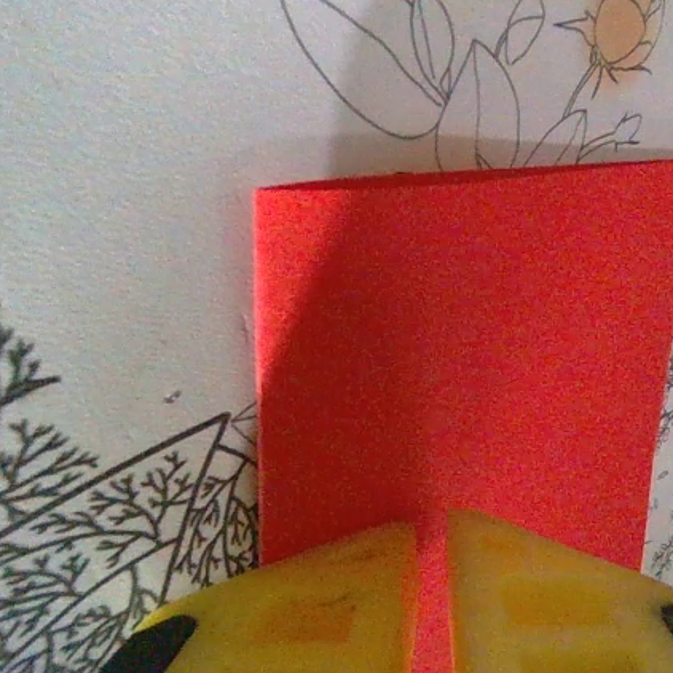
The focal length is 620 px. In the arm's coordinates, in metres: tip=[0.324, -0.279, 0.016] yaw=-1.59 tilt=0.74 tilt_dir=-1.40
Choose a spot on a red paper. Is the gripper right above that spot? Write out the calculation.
Red paper: pixel (464, 329)
Spot straight below the gripper: (419, 536)
Error right in the picture ≈ 0.006 m
Error up in the picture ≈ 0.033 m
Picture right, in the arm's axes = (cos(yaw), sin(yaw)) = (cos(-1.59), sin(-1.59)) = (-0.019, -1.000)
Picture up, in the arm's axes = (-sin(yaw), cos(yaw)) = (1.000, -0.019)
Move = error right × picture right + error up × picture up = 0.006 × (-0.019, -1.000) + 0.033 × (1.000, -0.019) = (0.033, -0.007) m
Target = tip + move = (0.324, -0.279) + (0.033, -0.007) = (0.357, -0.286) m
Length of the move = √(0.033² + (-0.007)²) = 0.034 m
Lined up (within 0.02 m)? 0.034 ≥ 0.02, so no
